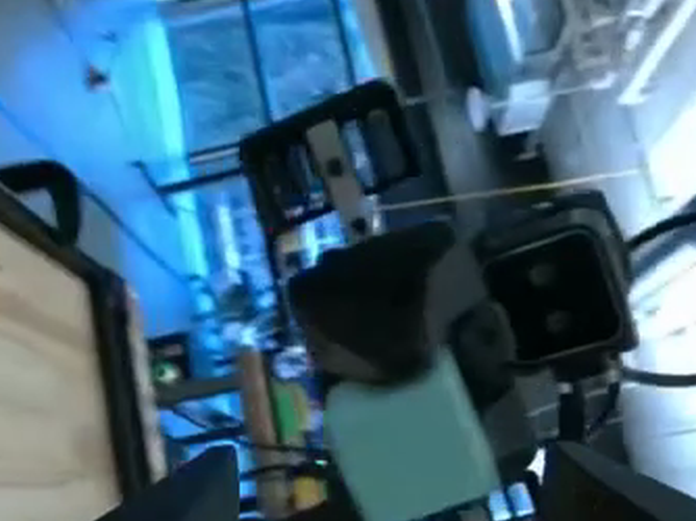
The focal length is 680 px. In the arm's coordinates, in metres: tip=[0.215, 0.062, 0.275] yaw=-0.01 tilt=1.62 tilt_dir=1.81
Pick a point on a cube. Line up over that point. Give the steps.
Cube: at (407, 451)
Where the gripper would land: left of the image
Error right in the image ≈ 0.009 m
Error up in the image ≈ 0.052 m
Image right, in the arm's axes = (cos(yaw), sin(yaw)) = (cos(-0.01), sin(-0.01)) = (1.000, -0.010)
Image up, in the arm's axes = (-sin(yaw), cos(yaw)) = (0.010, 1.000)
Move = error right * image right + error up * image up = 0.009 * (1.000, -0.010) + 0.052 * (0.010, 1.000) = (0.010, 0.052) m
Goal = tip + move = (0.215, 0.062) + (0.010, 0.052) = (0.225, 0.114) m
Length of the move = sqrt(0.010^2 + 0.052^2) = 0.053 m
Already lined up (within 0.02 m)? 0.053 >= 0.02, so no
